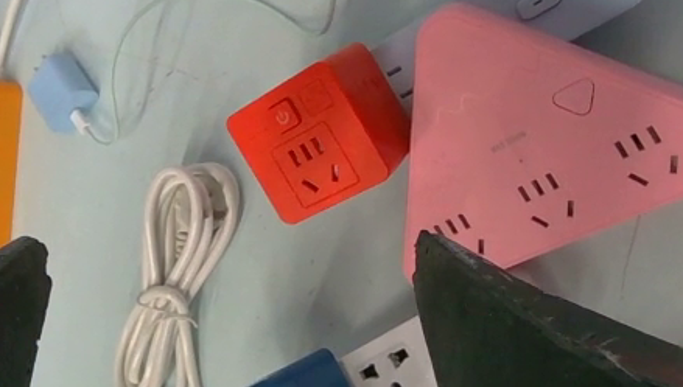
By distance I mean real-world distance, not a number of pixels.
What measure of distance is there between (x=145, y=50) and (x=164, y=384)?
9.17 inches

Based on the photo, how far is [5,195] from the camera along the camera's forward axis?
20.35 inches

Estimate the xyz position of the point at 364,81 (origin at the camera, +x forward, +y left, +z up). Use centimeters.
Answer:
(30.8, -0.9, 5.1)

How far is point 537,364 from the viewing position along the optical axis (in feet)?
0.311

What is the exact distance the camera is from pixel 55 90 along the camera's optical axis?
0.459 metres

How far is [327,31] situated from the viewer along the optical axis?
38.9 centimetres

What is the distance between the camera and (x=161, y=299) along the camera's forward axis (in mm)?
416

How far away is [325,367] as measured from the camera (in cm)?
34.3

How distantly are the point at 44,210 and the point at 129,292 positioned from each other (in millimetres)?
111

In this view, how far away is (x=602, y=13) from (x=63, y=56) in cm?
36.0

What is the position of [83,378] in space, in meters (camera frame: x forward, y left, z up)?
(0.490, 0.197, -0.142)

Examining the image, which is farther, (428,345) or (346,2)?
(346,2)

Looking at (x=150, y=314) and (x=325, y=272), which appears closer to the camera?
(x=325, y=272)

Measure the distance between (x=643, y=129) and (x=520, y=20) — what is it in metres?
0.070

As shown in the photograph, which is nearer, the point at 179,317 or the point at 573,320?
the point at 573,320

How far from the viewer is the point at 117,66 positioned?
466mm

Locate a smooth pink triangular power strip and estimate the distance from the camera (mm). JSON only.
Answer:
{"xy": [563, 151], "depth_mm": 296}

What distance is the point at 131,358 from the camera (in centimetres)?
43.7
